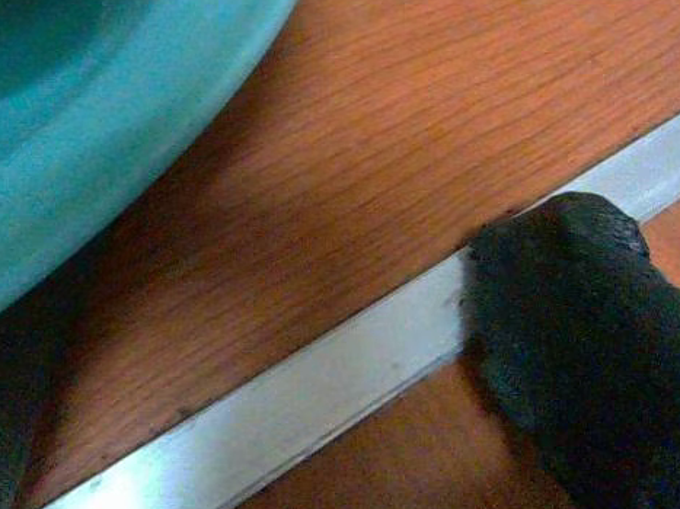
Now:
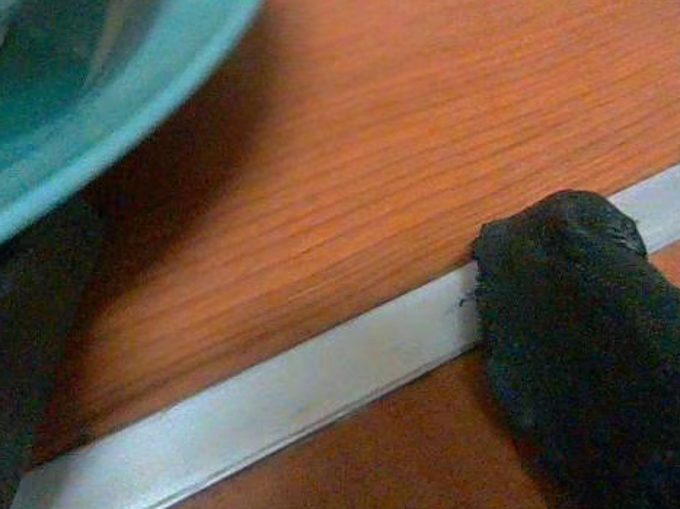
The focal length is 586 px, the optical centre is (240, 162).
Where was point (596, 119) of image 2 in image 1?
[626, 50]
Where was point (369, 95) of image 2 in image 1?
[400, 22]
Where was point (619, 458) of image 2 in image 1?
on the gripper
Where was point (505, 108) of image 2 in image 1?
[538, 37]
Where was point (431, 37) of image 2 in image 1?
out of view
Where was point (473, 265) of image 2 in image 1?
on the gripper
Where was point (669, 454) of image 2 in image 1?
on the gripper
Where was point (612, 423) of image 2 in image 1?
on the gripper
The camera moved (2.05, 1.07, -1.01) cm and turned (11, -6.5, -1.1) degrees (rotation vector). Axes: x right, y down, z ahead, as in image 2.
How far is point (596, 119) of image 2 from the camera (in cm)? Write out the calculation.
In image 1: (626, 50)
Lens distortion: small
With the camera's turn undone = (626, 50) rotated by (-11, 6.5, 1.1) degrees = (722, 168)
Shift in x = 722 - 596 = 126 px
Pixels from centre = 722 - 240 = 482 px
Depth = (focal length * move right - pixels from centre * move ahead) / shift = (586 * 2.05 - 482 * (-1.01)) / 126 = (1201.3 - (-486.82)) / 126 = 1688.12 / 126 = 13.4 cm
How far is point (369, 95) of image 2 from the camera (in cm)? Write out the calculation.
In image 1: (400, 22)
Lens distortion: small
With the camera's turn undone = (400, 22) rotated by (-11, 6.5, 1.1) degrees = (470, 138)
Shift in x = 470 - 369 = 101 px
Pixels from centre = 470 - 240 = 230 px
Depth = (focal length * move right - pixels from centre * move ahead) / shift = (586 * 2.05 - 230 * (-1.01)) / 101 = (1201.3 - (-232.3)) / 101 = 1433.6 / 101 = 14.2 cm
